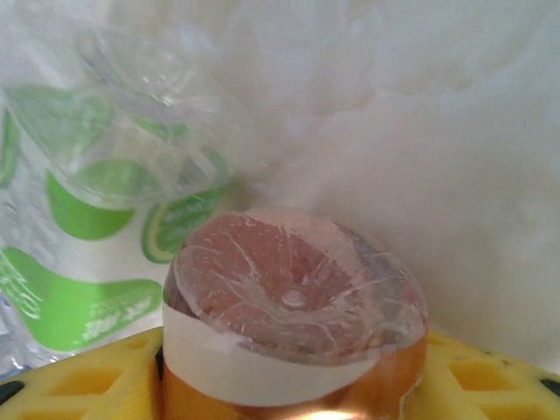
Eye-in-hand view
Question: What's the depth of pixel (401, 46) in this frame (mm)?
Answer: 87 mm

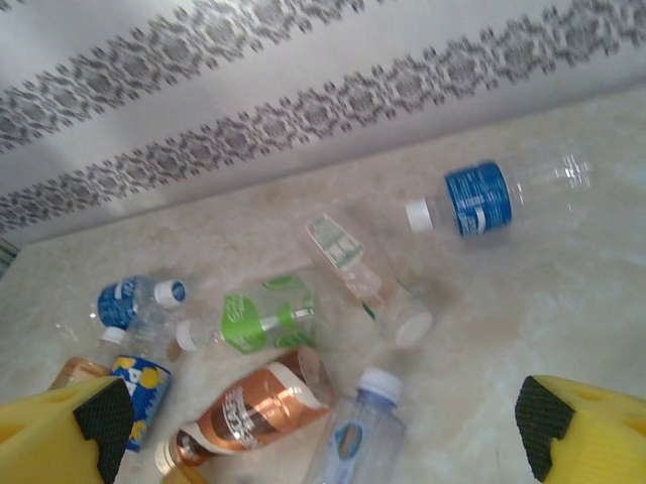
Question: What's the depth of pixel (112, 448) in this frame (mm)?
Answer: 87 mm

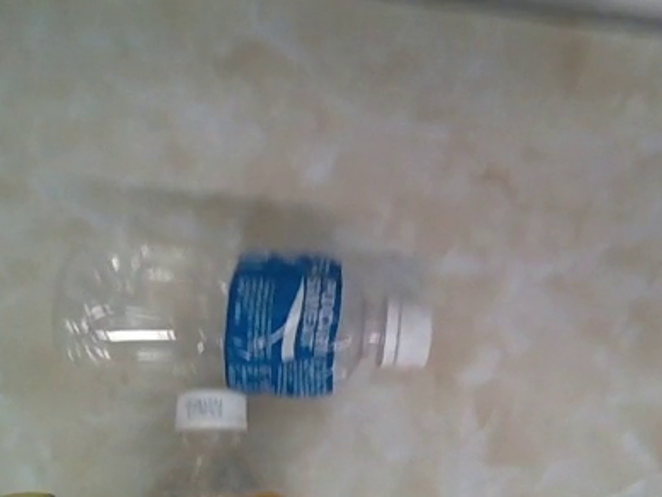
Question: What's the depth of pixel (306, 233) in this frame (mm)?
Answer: 361 mm

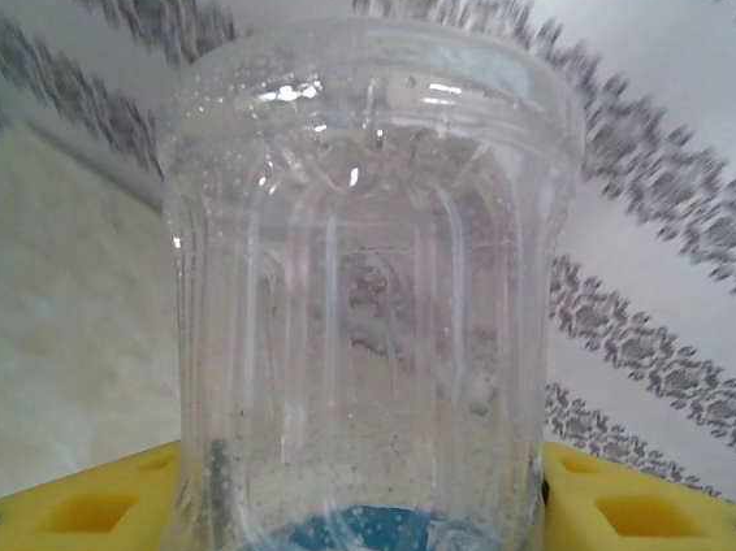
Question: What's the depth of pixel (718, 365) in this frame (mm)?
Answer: 485 mm

